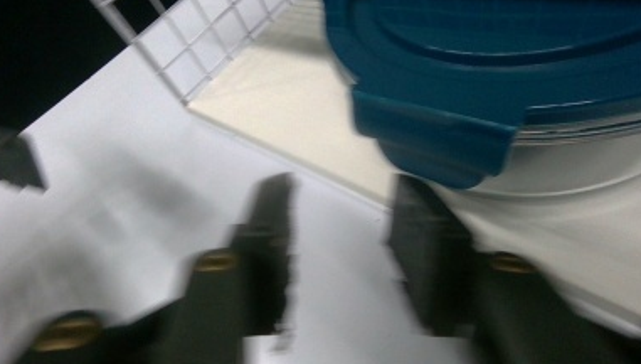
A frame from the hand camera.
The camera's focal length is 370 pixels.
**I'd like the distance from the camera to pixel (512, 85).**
104mm

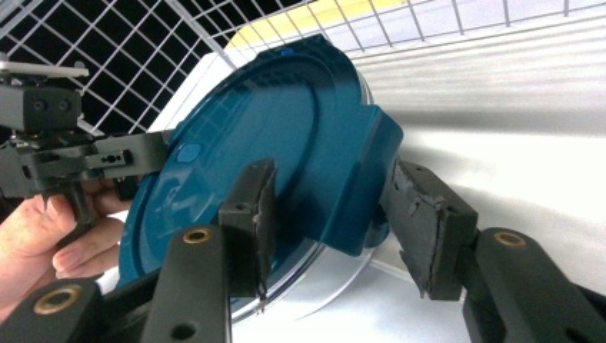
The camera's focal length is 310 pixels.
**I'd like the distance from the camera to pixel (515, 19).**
182mm

